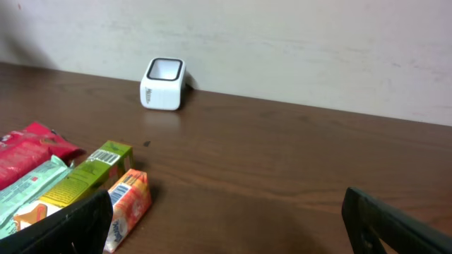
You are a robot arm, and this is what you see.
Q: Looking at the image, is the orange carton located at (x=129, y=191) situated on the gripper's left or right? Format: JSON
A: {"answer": "left"}
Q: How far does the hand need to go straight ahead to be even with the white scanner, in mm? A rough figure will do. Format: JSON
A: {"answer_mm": 406}
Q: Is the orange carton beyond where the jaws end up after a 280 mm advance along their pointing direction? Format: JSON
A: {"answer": false}
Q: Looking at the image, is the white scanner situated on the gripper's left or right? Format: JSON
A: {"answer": "left"}
